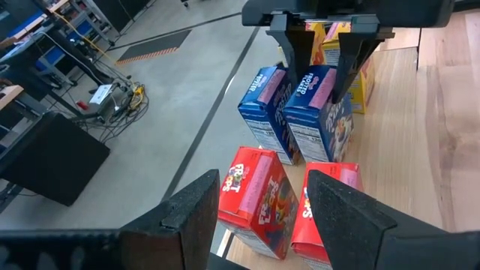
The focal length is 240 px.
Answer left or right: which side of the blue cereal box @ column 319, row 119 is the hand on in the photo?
Left
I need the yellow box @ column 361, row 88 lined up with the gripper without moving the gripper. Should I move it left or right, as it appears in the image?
Left
